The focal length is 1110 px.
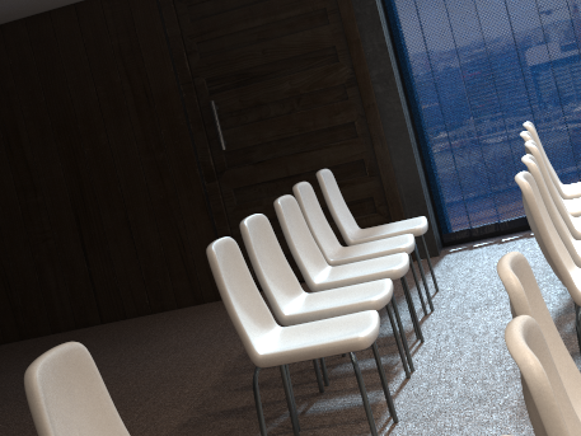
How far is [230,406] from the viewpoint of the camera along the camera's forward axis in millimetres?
5435

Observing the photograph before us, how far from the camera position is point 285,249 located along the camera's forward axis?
27.4 ft

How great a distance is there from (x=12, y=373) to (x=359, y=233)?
104 inches

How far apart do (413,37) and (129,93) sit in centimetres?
217

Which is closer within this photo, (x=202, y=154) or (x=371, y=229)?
(x=371, y=229)

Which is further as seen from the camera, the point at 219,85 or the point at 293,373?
the point at 219,85

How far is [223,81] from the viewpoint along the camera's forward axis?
8258 millimetres

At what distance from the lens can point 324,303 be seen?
498 centimetres

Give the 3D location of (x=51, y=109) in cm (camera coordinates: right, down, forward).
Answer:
(-185, -84, 850)

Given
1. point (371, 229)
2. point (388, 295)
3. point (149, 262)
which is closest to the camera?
point (388, 295)

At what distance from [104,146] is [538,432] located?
272 inches

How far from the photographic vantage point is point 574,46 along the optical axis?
7904mm

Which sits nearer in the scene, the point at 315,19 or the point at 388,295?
the point at 388,295

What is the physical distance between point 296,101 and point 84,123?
1.66 m

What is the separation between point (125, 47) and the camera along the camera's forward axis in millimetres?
8308

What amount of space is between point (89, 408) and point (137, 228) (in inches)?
222

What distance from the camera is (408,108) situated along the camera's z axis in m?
8.30

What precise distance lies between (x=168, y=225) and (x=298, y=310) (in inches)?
145

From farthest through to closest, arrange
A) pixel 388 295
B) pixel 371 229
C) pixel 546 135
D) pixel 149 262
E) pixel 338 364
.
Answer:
pixel 149 262, pixel 546 135, pixel 371 229, pixel 338 364, pixel 388 295

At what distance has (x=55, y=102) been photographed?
849cm

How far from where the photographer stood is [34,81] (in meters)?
8.50

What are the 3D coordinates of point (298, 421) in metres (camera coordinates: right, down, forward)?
(0.03, 0.85, 4.79)

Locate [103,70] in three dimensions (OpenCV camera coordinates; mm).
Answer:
(-1424, -1123, 8368)
